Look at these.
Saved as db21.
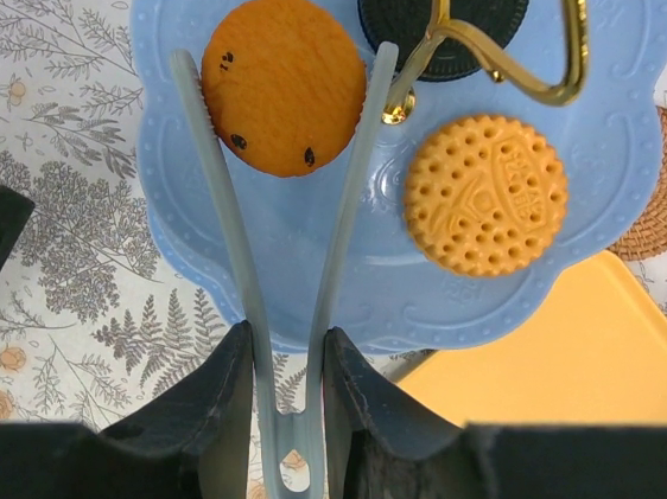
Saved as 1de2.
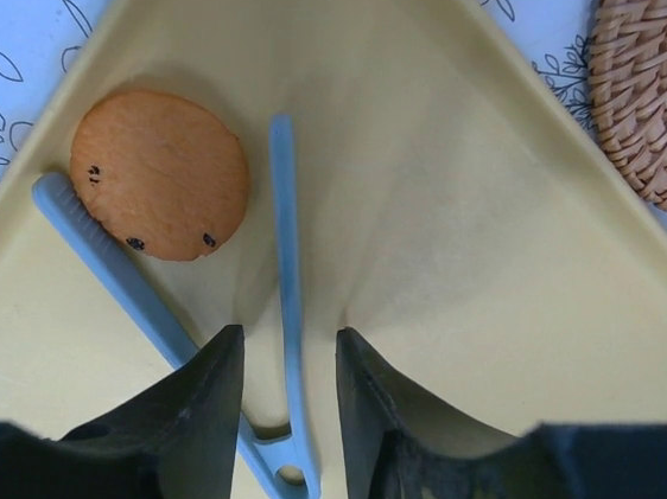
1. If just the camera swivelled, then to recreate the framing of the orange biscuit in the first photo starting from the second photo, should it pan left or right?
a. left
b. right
a
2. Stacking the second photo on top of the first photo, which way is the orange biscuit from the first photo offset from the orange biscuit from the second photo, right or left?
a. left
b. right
b
